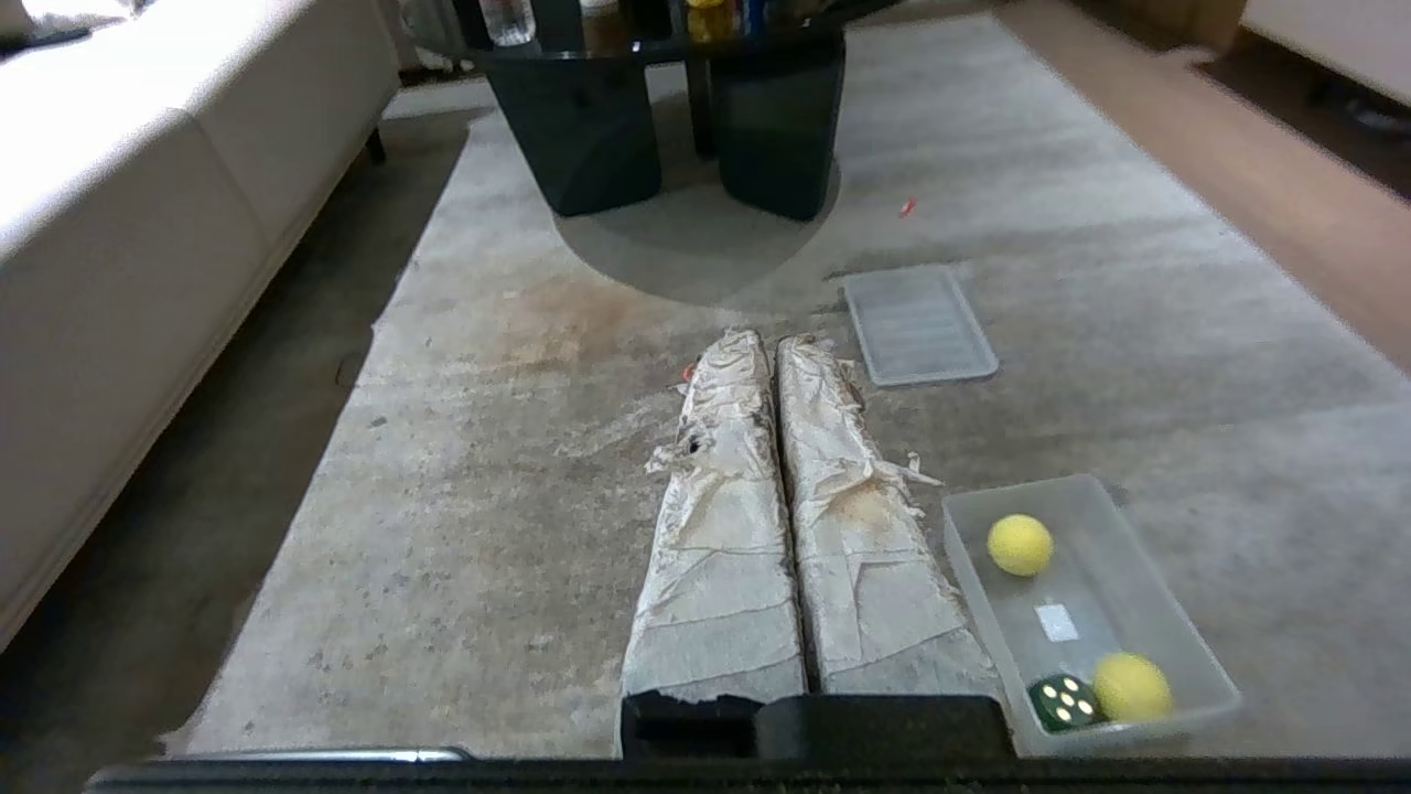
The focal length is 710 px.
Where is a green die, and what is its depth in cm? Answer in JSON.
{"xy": [1061, 696], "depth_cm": 66.1}
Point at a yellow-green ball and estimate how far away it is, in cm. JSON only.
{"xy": [1021, 542], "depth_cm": 77.8}
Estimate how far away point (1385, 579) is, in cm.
76.2
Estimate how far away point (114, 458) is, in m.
0.867
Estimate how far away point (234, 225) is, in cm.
111.0
